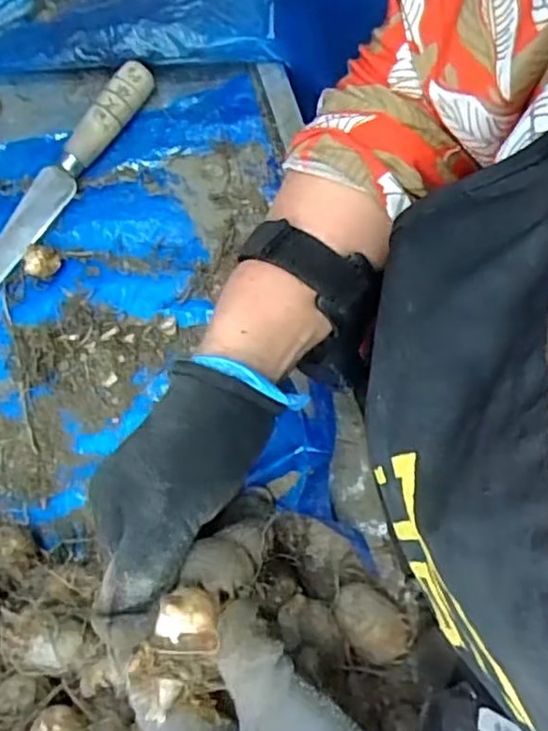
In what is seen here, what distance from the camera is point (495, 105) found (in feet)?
0.874

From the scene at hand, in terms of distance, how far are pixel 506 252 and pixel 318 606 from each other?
262mm

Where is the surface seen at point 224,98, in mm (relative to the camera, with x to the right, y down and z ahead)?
(-37, -199, 495)

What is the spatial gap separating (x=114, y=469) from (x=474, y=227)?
180mm

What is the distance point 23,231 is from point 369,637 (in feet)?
1.191

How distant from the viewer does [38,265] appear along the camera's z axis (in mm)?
463

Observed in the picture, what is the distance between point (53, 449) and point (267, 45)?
1.053 feet

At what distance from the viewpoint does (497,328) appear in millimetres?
202

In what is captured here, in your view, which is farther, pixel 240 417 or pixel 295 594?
pixel 295 594

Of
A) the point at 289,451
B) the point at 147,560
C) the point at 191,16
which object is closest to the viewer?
the point at 147,560

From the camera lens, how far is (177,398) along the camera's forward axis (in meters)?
0.296

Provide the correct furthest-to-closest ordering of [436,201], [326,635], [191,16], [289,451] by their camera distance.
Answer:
1. [191,16]
2. [289,451]
3. [326,635]
4. [436,201]

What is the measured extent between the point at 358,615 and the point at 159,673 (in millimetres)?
170

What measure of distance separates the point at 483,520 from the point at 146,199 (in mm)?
383

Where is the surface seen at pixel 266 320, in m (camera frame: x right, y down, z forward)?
(-0.004, -0.020, 0.304)

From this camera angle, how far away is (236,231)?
0.482 m

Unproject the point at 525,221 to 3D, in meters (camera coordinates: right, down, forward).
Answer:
(0.075, -0.043, 0.198)

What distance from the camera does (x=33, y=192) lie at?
1.607 feet

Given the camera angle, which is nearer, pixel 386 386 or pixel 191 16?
pixel 386 386

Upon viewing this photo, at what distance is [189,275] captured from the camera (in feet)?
1.567

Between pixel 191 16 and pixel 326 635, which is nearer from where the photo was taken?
pixel 326 635

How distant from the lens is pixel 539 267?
0.192 m

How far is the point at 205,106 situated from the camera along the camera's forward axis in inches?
19.69
